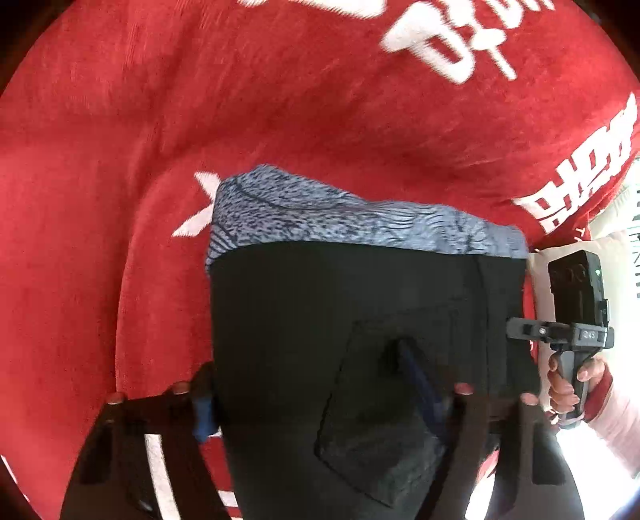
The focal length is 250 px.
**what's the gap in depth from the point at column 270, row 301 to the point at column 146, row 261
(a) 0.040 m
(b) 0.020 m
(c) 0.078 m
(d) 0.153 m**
(a) 0.040 m

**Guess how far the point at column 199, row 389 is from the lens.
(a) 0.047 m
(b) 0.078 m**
(b) 0.078 m

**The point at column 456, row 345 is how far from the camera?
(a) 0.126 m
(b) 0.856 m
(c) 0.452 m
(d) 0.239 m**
(a) 0.126 m

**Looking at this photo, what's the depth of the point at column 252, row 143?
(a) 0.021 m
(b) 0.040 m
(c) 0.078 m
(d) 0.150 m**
(d) 0.150 m

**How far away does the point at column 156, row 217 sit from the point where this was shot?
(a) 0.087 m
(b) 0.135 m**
(b) 0.135 m

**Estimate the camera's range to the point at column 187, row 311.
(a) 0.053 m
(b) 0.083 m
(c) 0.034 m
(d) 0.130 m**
(d) 0.130 m

